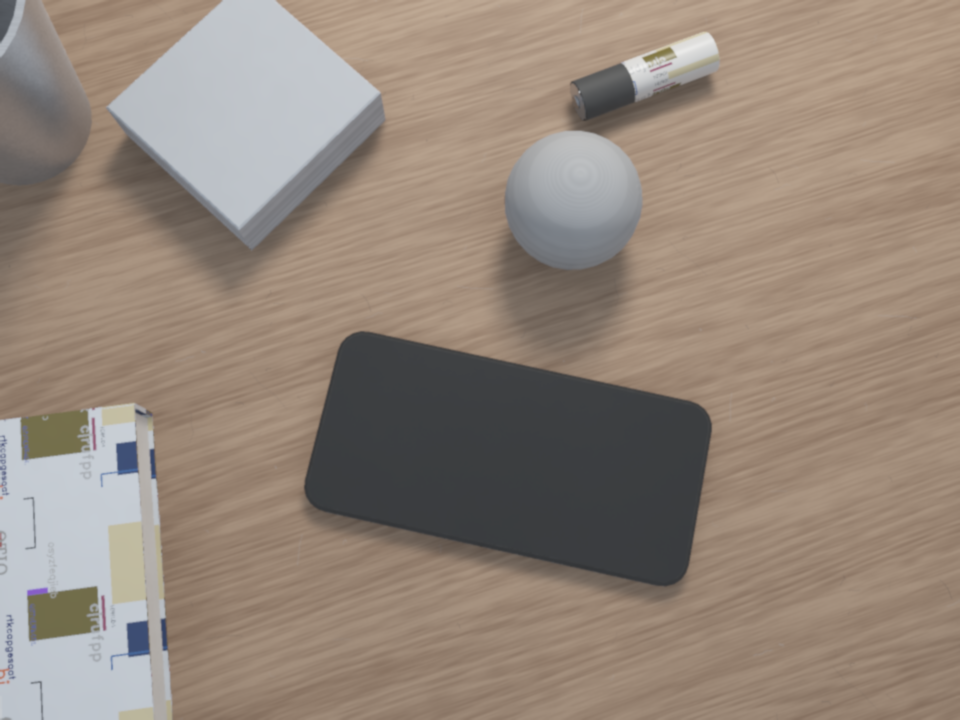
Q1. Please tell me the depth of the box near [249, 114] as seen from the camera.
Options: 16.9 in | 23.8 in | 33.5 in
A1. 16.9 in

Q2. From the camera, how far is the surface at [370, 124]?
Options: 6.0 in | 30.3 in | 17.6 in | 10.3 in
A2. 17.6 in

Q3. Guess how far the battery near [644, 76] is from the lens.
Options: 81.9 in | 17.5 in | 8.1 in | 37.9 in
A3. 17.5 in

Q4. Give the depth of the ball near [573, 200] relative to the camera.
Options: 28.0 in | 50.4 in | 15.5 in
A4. 15.5 in

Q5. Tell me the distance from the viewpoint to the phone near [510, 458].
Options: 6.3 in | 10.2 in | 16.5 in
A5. 16.5 in

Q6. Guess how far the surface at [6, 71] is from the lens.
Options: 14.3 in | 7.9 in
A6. 14.3 in

